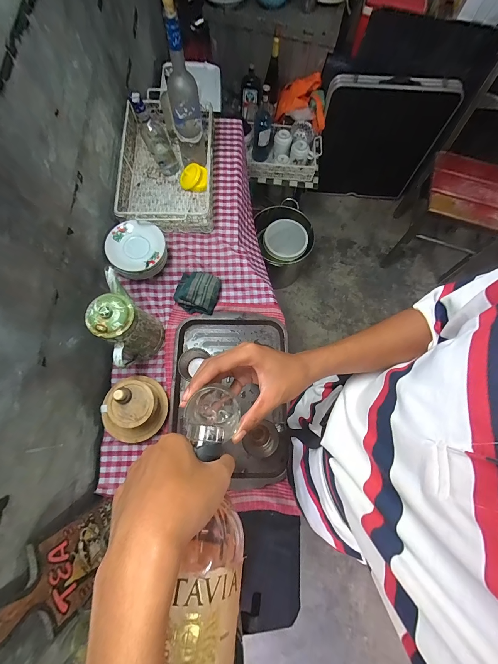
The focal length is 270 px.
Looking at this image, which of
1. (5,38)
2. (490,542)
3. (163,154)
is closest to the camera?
(490,542)

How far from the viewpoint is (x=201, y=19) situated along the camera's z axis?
1159 mm

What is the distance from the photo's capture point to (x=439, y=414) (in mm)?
220

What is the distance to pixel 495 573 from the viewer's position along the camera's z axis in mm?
152

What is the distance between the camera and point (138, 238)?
2.355 ft

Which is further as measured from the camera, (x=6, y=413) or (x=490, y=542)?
(x=6, y=413)

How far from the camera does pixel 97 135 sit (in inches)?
27.33

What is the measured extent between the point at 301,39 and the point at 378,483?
1.624 metres

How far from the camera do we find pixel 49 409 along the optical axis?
52.1cm

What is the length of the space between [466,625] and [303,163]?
4.746 feet

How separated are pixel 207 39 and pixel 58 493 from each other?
5.770ft

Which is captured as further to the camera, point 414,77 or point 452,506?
point 414,77

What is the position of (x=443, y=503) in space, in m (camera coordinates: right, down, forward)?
(0.136, 0.120, 0.189)

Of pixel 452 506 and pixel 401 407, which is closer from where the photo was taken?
pixel 452 506

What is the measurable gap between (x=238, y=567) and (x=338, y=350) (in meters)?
0.238

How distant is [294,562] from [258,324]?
22.43 inches

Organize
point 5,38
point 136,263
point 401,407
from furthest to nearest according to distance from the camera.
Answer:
1. point 136,263
2. point 5,38
3. point 401,407

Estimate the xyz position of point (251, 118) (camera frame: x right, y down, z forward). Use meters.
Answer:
(0.012, -0.989, 1.253)

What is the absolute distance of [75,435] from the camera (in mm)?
601

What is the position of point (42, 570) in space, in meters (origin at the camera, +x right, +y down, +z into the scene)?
(-0.341, 0.394, 0.447)

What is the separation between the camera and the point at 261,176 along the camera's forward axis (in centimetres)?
128.7

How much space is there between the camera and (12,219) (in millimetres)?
430

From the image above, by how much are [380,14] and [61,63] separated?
1.243 m
